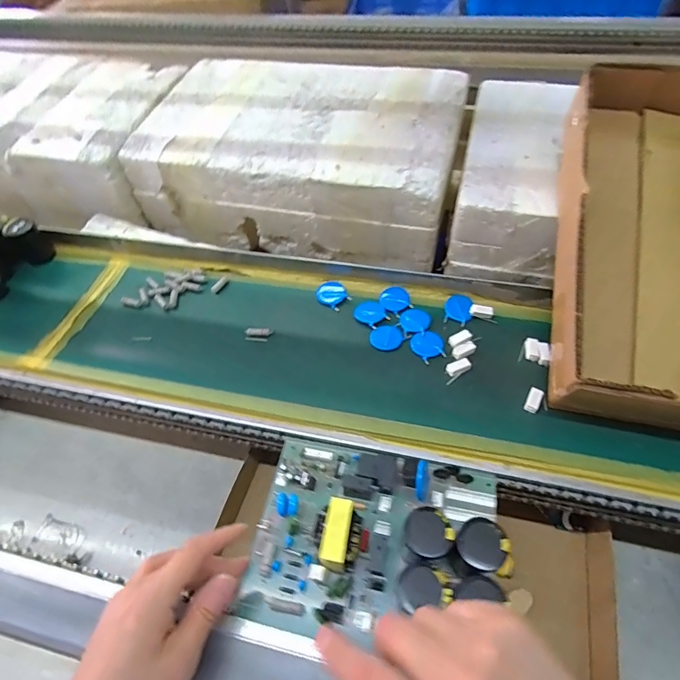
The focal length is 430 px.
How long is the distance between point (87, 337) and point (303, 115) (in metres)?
0.418

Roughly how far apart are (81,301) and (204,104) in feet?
1.199

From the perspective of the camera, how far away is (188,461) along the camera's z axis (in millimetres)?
493

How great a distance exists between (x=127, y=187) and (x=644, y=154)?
0.669 meters

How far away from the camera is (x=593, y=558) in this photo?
40.4 cm

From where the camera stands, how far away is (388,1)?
1.978 metres

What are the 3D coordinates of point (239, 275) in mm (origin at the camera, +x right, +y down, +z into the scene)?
(-126, -81, 535)

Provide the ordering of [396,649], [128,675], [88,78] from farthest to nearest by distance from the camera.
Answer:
[88,78] > [128,675] > [396,649]

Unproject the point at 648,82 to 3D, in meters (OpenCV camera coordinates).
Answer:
(0.332, -0.277, 0.460)

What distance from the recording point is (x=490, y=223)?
1.672ft

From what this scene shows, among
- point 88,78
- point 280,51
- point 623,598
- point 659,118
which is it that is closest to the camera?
point 623,598

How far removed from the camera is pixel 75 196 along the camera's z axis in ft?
2.169

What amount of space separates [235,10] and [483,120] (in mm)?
877

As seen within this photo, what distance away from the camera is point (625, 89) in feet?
1.526

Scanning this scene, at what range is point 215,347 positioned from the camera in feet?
1.534

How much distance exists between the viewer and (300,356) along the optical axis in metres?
0.459

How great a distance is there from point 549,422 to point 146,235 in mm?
571

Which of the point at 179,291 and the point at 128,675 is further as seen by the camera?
the point at 179,291

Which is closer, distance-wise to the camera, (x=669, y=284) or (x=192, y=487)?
(x=669, y=284)

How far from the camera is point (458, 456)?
0.374 m

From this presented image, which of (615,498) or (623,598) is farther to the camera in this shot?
(623,598)

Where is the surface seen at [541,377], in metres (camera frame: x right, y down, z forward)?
(0.193, 0.036, 0.409)

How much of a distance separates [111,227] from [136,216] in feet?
0.232
